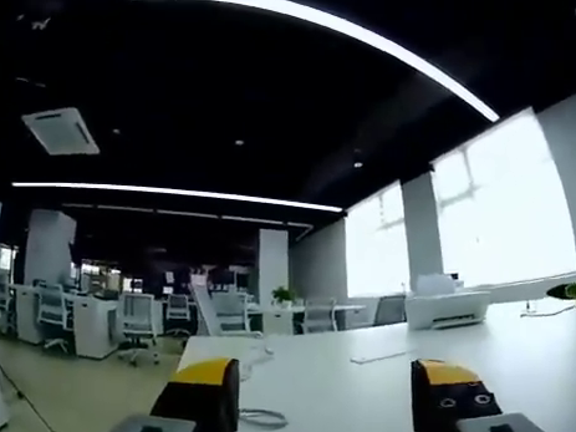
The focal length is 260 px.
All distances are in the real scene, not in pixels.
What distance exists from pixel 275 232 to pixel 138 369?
4.28 meters

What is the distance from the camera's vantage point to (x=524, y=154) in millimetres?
1883

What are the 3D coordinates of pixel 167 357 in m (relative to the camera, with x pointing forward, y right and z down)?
(3.040, -1.788, 1.936)

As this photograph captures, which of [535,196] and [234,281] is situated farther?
[234,281]

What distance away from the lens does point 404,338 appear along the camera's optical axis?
87.7cm

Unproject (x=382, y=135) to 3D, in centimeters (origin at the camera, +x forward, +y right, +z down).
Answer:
(297.3, 113.4, -101.9)

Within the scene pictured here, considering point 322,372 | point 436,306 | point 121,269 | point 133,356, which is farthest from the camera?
point 121,269

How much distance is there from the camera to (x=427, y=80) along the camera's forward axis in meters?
2.02

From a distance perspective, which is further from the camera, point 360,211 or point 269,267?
point 269,267

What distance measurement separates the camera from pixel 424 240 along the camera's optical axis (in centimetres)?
314.4

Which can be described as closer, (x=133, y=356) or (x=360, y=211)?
(x=133, y=356)

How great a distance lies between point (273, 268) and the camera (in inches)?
228.54

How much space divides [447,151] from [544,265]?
6.209 ft

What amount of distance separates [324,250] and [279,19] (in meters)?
4.84

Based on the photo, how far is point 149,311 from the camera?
2878 mm

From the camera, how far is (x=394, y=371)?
47.5cm

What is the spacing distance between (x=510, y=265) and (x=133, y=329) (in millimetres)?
4454

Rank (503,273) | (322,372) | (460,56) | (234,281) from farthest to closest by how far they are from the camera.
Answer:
(234,281) > (503,273) > (460,56) > (322,372)

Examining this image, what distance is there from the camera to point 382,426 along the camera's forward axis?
0.24 metres

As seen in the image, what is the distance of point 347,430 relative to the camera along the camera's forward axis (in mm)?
243

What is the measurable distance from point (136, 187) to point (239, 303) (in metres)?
2.47

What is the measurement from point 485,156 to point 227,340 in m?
3.17

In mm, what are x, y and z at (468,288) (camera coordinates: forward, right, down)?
(2357, 2021, 784)
